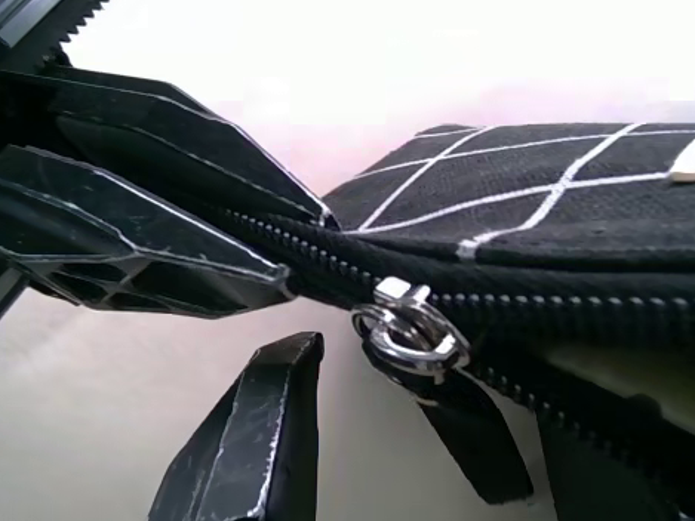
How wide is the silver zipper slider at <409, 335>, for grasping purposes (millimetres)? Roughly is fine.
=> That'd be about 14 millimetres.
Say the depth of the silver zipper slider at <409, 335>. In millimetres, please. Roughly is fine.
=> Approximately 72 millimetres.
